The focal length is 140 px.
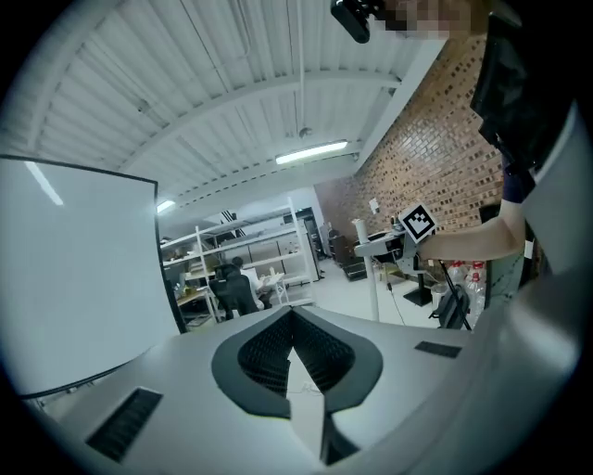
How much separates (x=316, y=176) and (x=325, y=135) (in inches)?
37.66

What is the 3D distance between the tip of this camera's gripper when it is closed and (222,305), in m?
1.751

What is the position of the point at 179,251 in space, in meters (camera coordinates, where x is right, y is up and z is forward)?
(-2.705, -0.493, 2.809)

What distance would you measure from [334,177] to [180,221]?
4.169m

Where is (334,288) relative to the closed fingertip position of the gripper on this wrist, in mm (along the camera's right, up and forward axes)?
(950, -1235, 2859)

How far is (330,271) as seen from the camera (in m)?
4.485

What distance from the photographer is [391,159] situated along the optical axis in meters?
1.824

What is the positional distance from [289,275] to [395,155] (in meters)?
2.899

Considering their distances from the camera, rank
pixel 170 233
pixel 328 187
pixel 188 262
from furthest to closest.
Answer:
pixel 328 187
pixel 170 233
pixel 188 262

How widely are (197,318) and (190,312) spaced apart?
814 millimetres

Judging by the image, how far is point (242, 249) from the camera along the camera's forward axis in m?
4.092

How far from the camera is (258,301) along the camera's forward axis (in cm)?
162.7

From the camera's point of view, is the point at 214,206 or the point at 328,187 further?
the point at 328,187

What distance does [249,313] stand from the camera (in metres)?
1.402

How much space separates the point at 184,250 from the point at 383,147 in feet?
14.977

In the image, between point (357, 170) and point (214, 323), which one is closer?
point (214, 323)

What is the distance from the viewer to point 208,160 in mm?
2058

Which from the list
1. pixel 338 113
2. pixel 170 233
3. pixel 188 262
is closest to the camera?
pixel 338 113

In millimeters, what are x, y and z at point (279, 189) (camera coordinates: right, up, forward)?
(-288, 963, 3133)

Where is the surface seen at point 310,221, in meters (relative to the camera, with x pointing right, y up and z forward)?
(1.129, 0.610, 8.222)

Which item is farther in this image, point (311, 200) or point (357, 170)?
point (311, 200)

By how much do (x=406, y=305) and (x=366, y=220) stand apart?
7.573 feet

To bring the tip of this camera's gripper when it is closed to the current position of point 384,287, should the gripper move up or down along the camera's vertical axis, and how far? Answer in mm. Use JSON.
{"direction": "down", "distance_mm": 957}

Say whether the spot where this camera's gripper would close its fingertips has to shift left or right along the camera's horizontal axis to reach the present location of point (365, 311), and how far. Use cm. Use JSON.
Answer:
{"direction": "right", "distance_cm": 103.7}

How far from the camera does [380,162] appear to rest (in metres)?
2.135

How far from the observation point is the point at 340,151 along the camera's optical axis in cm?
268.5

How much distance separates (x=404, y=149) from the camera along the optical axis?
149.4cm
